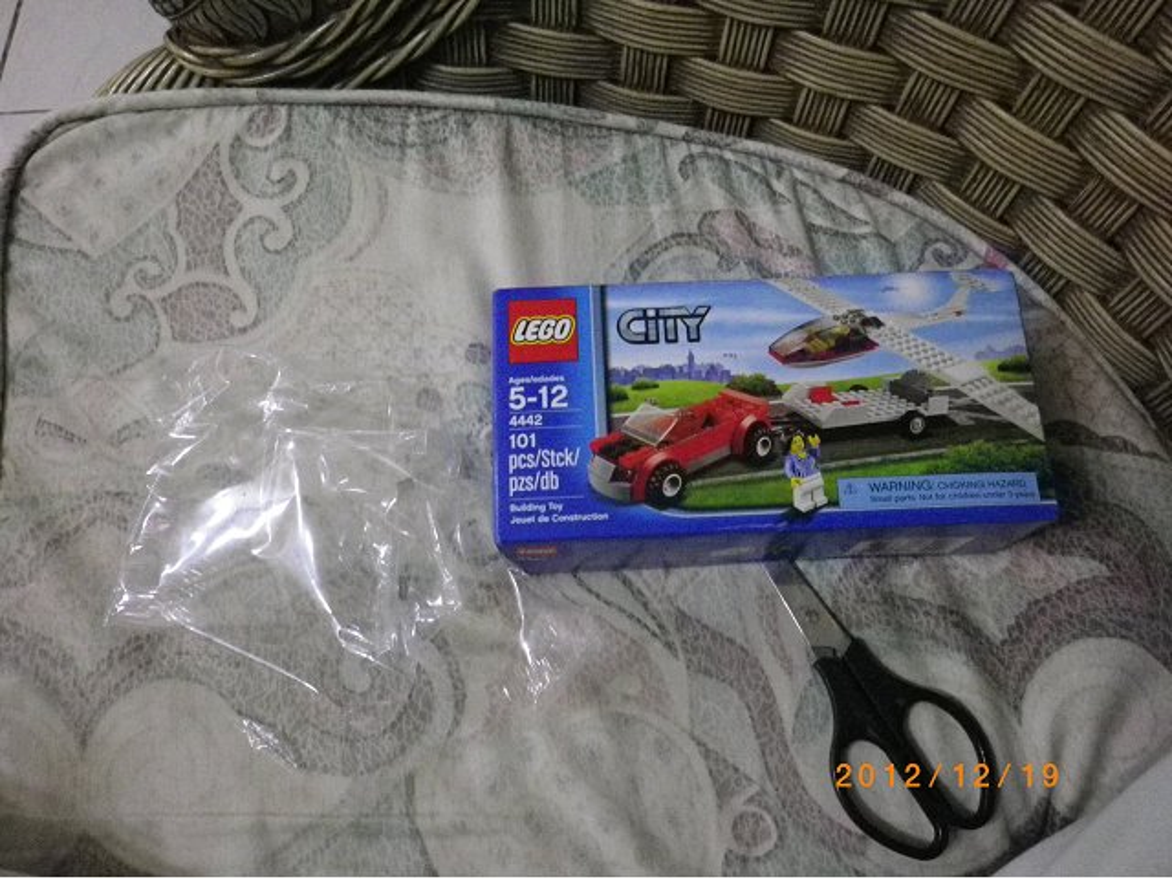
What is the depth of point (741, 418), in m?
0.472
